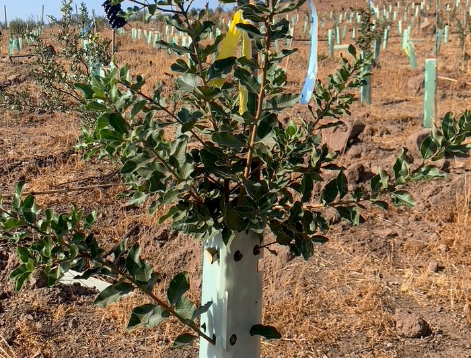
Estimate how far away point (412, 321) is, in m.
2.203
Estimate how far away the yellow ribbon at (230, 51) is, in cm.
92.8
